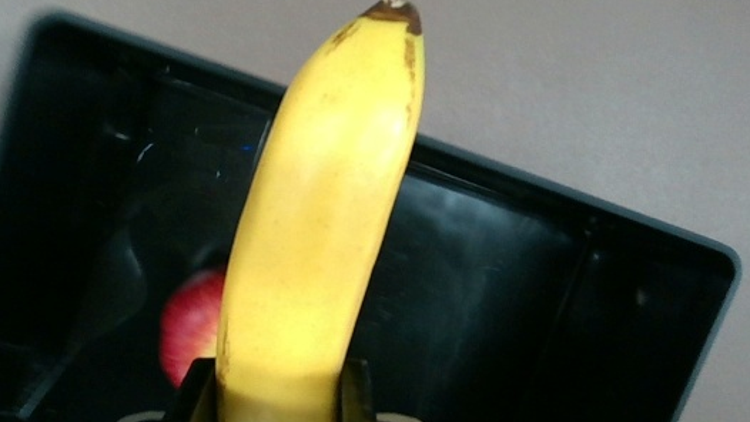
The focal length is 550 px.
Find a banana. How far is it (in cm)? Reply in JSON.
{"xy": [334, 156], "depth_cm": 12.3}
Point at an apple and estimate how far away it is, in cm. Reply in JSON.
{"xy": [188, 322], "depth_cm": 26.8}
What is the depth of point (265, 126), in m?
0.318
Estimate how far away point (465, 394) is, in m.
0.351
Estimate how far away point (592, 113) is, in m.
0.333
